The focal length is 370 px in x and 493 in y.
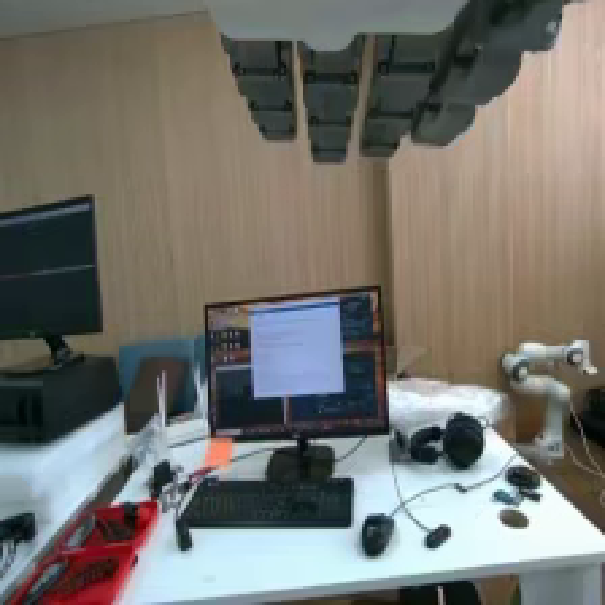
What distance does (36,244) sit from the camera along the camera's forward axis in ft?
3.84

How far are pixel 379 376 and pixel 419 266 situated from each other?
1.57m

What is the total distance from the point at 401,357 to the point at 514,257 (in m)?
1.01

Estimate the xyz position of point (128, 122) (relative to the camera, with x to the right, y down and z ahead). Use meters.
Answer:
(-1.219, -0.920, 2.516)

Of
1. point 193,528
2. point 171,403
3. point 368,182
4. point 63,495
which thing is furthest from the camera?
point 368,182

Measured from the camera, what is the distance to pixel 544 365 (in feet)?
8.62

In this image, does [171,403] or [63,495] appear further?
[171,403]

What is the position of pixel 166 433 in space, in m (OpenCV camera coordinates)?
(-0.475, 0.338, 1.248)

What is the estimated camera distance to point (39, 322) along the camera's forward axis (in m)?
1.18

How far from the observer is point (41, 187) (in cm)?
252.3

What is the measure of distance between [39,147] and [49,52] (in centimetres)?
47.7

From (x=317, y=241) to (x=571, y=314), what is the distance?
182.8 cm

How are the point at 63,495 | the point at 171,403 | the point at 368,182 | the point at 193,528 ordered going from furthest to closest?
the point at 368,182 → the point at 171,403 → the point at 63,495 → the point at 193,528

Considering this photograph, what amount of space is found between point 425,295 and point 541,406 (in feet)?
3.42

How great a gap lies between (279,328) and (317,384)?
16.8cm

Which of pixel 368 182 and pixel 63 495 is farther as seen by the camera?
pixel 368 182

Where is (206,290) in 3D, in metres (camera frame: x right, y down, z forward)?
(-0.707, -0.058, 2.624)

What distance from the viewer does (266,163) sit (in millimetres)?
2565

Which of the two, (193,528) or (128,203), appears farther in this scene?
(128,203)

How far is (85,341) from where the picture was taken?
103.20 inches

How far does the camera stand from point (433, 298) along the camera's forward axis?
249.7cm

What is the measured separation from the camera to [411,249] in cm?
247.4

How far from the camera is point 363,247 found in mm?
2636
